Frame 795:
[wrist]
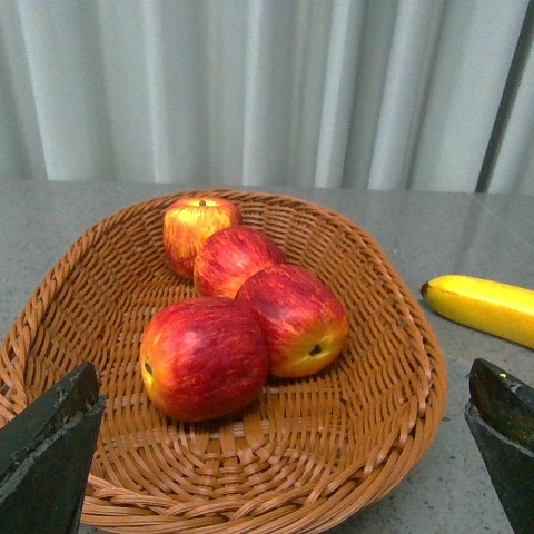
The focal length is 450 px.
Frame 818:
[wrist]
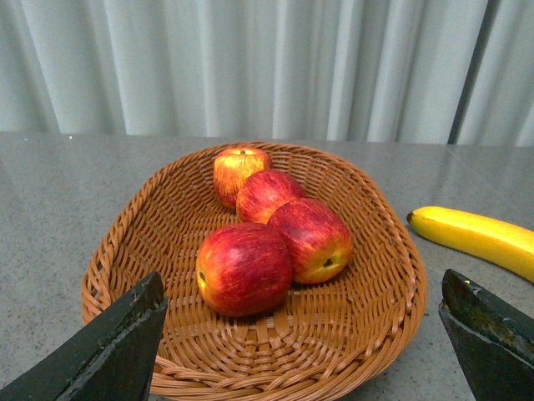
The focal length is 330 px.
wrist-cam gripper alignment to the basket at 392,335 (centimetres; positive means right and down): 6.0, 8.2
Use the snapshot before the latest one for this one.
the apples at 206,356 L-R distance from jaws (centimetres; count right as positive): -2.4
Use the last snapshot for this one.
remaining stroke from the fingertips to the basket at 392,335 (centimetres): 4.4
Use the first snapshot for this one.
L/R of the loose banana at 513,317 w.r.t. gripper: right
